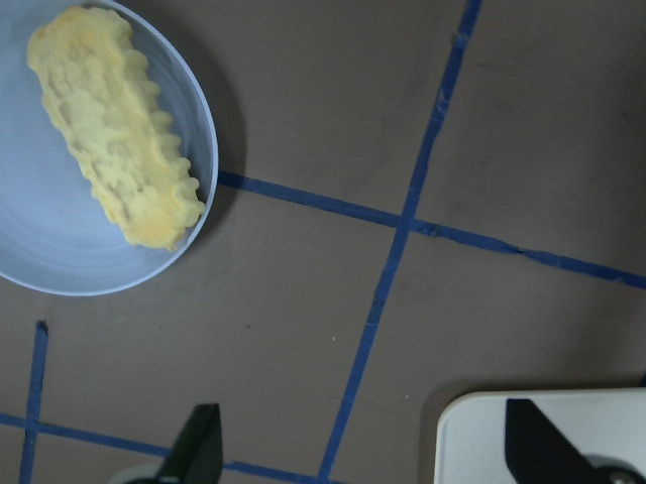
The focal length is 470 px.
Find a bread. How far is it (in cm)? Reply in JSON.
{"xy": [99, 95], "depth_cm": 27.1}
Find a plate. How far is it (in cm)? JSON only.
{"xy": [62, 247], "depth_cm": 33.9}
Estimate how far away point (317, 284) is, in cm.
35.4
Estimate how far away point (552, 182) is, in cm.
33.9
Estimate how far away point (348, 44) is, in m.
0.313
